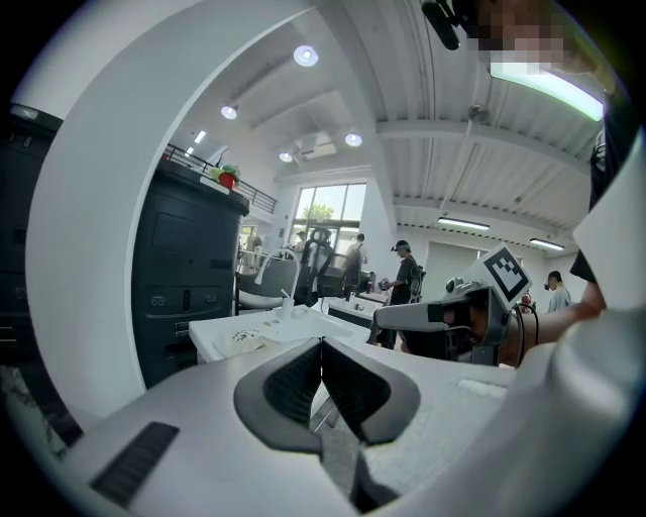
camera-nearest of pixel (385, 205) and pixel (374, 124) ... Pixel (374, 124).
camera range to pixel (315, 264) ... 5.4 feet.
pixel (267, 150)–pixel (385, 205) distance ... 17.9 feet.
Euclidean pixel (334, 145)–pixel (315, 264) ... 16.2 feet.
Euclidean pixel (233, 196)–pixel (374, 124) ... 5.9 feet.
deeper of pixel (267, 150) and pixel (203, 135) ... Pixel (267, 150).
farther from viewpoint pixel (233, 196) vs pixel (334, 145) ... Pixel (334, 145).
